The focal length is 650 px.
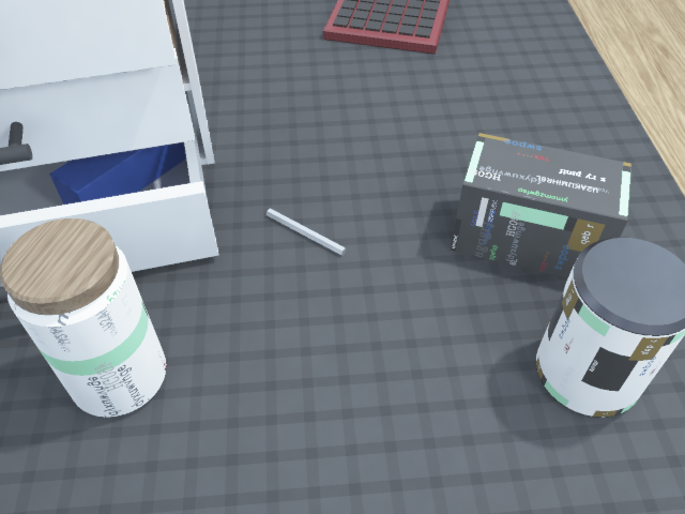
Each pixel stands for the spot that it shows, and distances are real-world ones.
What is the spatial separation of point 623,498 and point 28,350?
426 mm

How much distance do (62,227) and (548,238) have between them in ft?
1.126

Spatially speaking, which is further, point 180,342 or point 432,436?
point 180,342

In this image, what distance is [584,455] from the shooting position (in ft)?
1.419

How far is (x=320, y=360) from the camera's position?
1.574 feet

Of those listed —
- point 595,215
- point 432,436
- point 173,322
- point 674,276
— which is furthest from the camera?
point 173,322

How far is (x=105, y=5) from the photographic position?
1.242 ft

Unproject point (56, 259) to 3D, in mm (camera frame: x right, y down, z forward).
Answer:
(-160, 2, 366)

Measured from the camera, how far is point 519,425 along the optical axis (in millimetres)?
446

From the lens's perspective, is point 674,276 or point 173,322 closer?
point 674,276

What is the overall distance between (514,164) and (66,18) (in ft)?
1.063

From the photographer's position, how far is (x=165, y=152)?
0.580 m

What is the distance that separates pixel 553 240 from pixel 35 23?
0.381m

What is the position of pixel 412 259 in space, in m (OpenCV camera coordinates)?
(0.058, 0.002, 0.541)

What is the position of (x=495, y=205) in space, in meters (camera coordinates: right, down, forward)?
(0.115, -0.039, 0.494)

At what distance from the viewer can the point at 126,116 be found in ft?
1.535

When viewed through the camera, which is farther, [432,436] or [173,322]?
[173,322]

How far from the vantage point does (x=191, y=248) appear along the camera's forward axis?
0.520 metres

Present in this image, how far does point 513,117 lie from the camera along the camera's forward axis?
661 millimetres

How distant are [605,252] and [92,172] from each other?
1.302ft

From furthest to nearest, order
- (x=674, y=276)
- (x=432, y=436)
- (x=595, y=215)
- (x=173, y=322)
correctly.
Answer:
(x=173, y=322) > (x=595, y=215) > (x=432, y=436) > (x=674, y=276)

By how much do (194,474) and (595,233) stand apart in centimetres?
33.0

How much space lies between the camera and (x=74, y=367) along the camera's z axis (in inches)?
15.55
